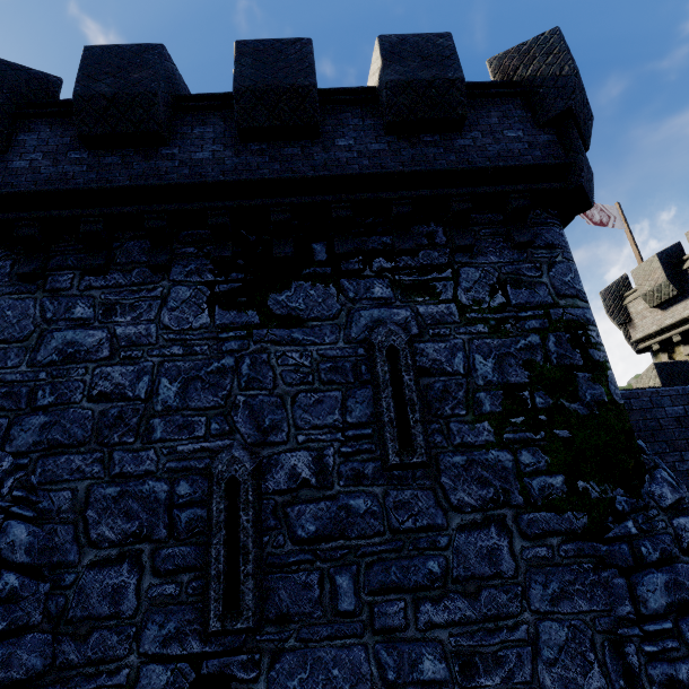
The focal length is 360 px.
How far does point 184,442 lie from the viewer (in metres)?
4.94

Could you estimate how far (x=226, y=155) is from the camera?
6121 millimetres

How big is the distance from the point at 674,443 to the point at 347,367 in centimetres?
780

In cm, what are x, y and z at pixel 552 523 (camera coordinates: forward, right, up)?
(474, 273, -235)

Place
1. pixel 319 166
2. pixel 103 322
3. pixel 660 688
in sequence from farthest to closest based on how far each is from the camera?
pixel 319 166
pixel 103 322
pixel 660 688

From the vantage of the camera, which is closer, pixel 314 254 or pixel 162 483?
pixel 162 483

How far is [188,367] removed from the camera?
531 cm

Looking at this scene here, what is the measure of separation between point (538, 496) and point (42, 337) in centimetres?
751

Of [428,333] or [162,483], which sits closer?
[162,483]

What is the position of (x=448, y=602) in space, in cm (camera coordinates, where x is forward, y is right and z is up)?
(438, 128, -317)

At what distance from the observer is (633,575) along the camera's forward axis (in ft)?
14.9

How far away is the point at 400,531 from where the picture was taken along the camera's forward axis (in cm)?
464

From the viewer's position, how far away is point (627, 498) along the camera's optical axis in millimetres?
4872

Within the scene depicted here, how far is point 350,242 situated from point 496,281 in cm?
248

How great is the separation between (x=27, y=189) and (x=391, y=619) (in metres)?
8.14

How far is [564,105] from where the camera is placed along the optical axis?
6281mm

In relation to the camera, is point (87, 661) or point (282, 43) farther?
point (282, 43)

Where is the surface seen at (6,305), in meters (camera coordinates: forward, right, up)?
(5.57, -5.28, 0.60)

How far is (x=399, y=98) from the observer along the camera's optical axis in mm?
6131

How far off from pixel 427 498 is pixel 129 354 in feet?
15.6

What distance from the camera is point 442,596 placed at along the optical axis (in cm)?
440

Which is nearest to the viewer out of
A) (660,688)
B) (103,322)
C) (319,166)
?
(660,688)

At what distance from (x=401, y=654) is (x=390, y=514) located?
1.51 metres
